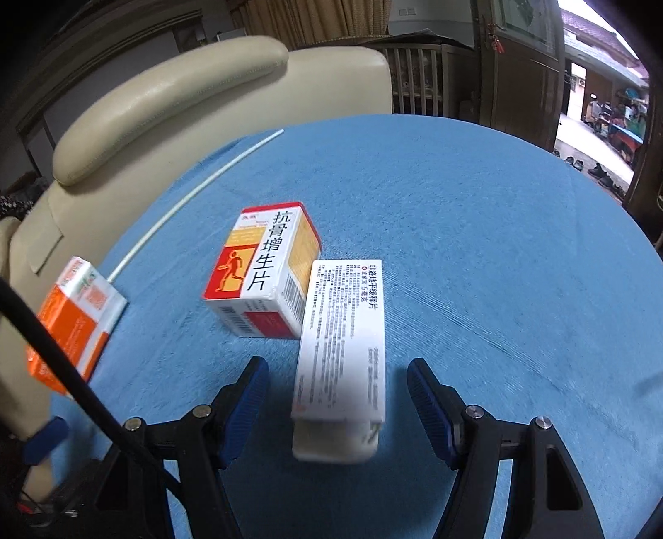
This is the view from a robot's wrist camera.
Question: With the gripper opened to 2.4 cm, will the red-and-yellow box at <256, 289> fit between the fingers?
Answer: no

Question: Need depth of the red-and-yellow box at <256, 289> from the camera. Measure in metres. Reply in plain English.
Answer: The red-and-yellow box at <256, 289> is at a depth of 0.123 m.

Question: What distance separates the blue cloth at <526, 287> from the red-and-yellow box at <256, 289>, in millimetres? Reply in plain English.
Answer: The red-and-yellow box at <256, 289> lies at a distance from the blue cloth at <526, 287> of about 181 mm.

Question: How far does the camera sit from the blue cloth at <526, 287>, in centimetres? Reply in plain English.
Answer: The estimated depth of the blue cloth at <526, 287> from the camera is 14.8 cm.

